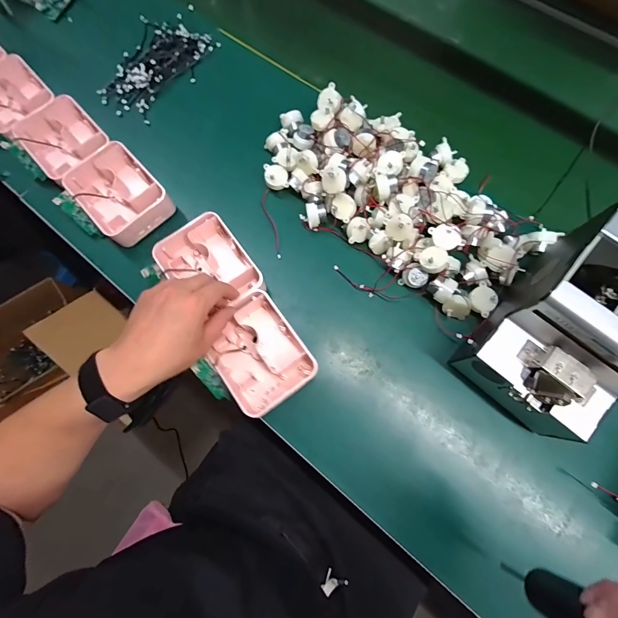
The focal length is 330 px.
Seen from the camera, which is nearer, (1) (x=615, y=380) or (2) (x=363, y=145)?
(1) (x=615, y=380)

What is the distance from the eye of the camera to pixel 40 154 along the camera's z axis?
1.625 ft

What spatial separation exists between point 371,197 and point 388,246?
74 millimetres

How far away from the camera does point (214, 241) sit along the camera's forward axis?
46.8cm

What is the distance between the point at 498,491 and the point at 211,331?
37.0cm

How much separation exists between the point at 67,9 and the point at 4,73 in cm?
20.8

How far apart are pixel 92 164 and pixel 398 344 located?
49.7 cm

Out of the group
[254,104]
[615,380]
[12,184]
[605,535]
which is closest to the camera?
[615,380]

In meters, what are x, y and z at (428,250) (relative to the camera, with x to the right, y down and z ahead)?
(0.146, -0.071, 0.401)

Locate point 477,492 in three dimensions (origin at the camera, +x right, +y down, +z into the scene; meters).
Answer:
(0.192, 0.208, 0.374)

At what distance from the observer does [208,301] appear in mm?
339

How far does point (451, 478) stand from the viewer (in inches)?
15.14

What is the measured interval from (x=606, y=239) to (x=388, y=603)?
1.631 feet

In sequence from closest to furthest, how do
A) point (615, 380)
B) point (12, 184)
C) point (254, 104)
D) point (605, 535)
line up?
1. point (615, 380)
2. point (605, 535)
3. point (12, 184)
4. point (254, 104)

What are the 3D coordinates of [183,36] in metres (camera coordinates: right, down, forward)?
(-0.213, -0.462, 0.557)

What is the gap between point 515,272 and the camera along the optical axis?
15.86 inches

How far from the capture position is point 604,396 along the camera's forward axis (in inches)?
12.38

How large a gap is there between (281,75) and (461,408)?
0.620 meters

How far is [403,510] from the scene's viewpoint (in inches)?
15.68

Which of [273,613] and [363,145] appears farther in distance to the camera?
[363,145]

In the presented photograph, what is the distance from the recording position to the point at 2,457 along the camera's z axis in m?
0.290

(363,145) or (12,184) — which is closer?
(363,145)

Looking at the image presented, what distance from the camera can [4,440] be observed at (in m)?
0.299
